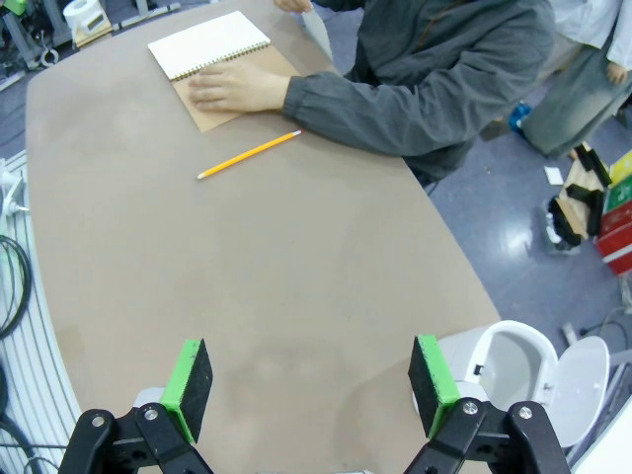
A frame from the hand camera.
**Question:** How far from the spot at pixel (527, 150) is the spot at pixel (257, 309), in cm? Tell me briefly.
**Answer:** 205.0 centimeters

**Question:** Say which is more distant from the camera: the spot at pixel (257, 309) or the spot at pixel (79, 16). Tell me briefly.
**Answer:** The spot at pixel (79, 16), by depth.

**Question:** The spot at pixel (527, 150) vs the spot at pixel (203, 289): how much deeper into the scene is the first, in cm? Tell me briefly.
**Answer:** by 139.5 centimeters

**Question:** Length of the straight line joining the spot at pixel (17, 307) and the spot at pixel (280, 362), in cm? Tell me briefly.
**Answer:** Roughly 55.2 centimeters in a straight line.

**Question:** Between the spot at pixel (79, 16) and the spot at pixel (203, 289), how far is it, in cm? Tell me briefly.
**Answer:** Best guess: 179.1 centimeters.

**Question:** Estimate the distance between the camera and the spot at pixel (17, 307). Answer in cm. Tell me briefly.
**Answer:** The spot at pixel (17, 307) sits about 52.2 centimeters away.

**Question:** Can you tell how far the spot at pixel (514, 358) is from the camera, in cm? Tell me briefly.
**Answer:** Around 39.5 centimeters.

